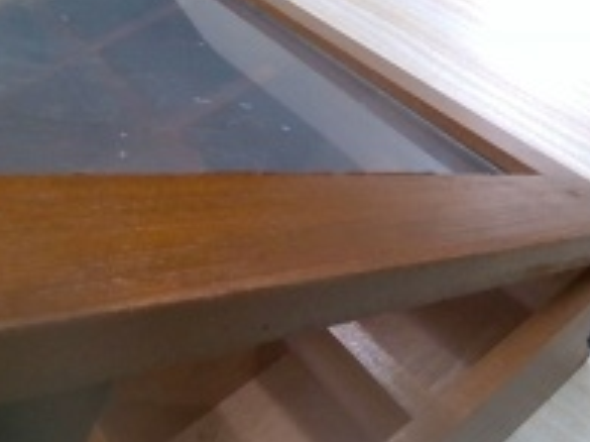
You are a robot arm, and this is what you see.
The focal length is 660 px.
1. From where this photo was taken, how far away is the spot at [413, 437]?
Roughly 144 mm from the viewpoint.
2. From where the camera sits, does the spot at [319, 4] lie nearer than the spot at [370, 80]? Write 1 for yes and 0 for no.
0
3. Let me know the depth of the spot at [316, 379].
It's roughly 206 mm from the lens.
4. What distance separates the spot at [361, 273] from the camera?
91 mm or so.
5. what is distance between the spot at [282, 395] and the spot at [413, 437]
Close to 68 mm.
6. Tell me the distance from the camera to the spot at [282, 395].
Close to 205 mm.
